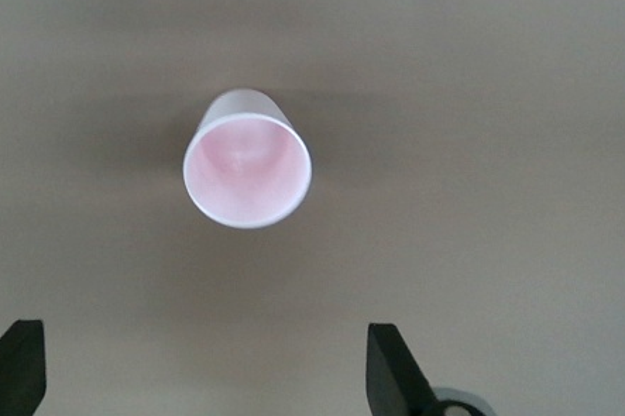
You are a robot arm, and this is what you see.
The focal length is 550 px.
<question>How deep is the translucent pale pink plastic cup relative to the fingertips, in the gripper's pointing direction? (Unit: centimetres)</question>
<answer>~23.8 cm</answer>
<question>As the gripper's camera sees it, which way, up or down, to aim at the translucent pale pink plastic cup?</question>
<answer>up</answer>
<question>how much to nudge the hand left or right for the translucent pale pink plastic cup
(Unit: centimetres)</question>
<answer>right 1.2 cm</answer>
